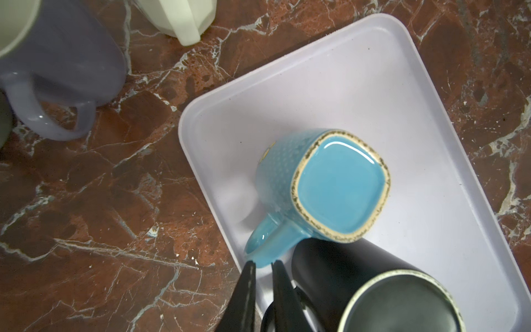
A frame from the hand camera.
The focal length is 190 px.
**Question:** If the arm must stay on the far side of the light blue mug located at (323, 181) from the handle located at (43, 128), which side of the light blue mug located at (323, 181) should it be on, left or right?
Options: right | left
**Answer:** right

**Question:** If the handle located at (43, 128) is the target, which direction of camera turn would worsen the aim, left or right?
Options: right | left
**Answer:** right

